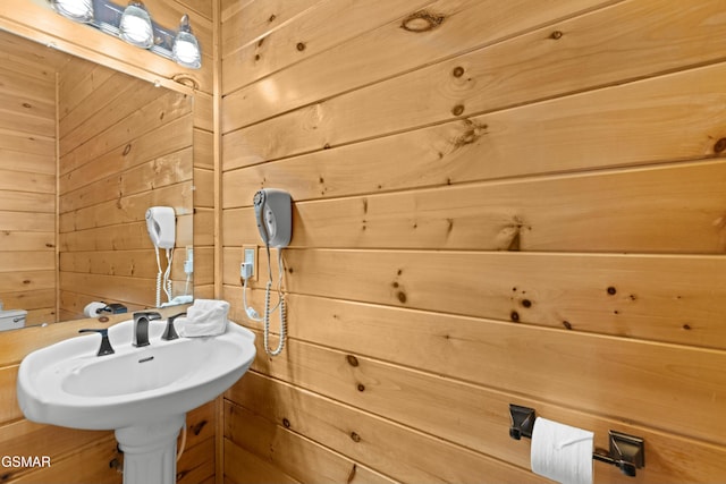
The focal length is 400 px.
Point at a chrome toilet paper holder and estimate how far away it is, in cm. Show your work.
Pixel: (618, 441)
Edge pixels: (509, 417), (644, 459)
Size in pixels = √((644 − 509)² + (459 − 417)²) = 141 px
Real size ≈ 22.9 cm
Depth = focal length × real size / size in pixels = 400 × 22.9 / 141 = 65.0 cm
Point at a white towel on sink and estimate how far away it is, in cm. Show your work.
Pixel: (204, 319)
Edge pixels: (179, 330), (228, 307)
Size in pixels = √((228 − 179)² + (330 − 307)²) = 54 px
Real size ≈ 15.1 cm
Depth = focal length × real size / size in pixels = 400 × 15.1 / 54 = 111.9 cm
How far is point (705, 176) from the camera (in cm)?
60.6
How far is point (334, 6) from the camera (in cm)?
97.5
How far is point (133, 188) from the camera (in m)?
1.11
